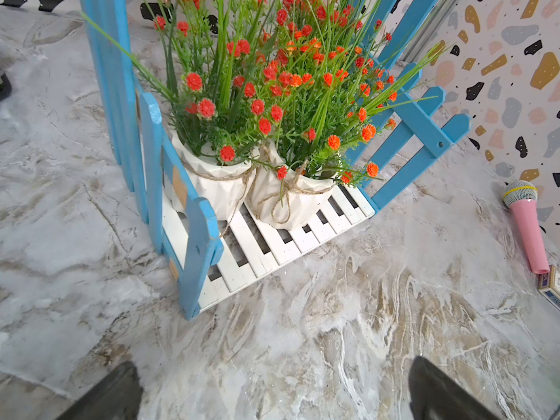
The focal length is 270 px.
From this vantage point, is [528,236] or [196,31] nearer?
[196,31]

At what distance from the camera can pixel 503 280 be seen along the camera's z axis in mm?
435

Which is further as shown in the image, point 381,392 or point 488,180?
point 488,180

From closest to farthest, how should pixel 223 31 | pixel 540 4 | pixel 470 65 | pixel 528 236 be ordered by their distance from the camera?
pixel 223 31 → pixel 528 236 → pixel 540 4 → pixel 470 65

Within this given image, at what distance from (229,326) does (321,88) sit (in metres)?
0.217

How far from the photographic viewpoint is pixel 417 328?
1.087 ft

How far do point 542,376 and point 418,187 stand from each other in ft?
0.987

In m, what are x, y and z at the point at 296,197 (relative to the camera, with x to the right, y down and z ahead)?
(0.016, -0.011, 0.272)

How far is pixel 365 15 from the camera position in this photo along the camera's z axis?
0.293 metres

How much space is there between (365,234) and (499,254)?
276 mm

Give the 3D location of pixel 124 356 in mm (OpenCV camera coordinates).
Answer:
(-131, 116, 216)

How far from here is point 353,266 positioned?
0.346m

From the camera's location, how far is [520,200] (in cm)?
51.8

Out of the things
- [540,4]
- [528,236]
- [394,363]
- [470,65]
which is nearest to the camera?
[394,363]

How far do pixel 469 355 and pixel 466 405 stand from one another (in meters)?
0.355

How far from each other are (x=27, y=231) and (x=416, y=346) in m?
0.427

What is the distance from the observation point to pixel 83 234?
0.253m

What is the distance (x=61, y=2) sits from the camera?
15.80 inches

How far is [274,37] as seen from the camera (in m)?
0.219

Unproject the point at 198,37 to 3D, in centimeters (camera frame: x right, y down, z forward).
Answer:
(-5.7, -11.3, 18.9)

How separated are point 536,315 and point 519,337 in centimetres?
7.0

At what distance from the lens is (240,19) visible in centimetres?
18.8

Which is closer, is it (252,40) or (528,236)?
(252,40)
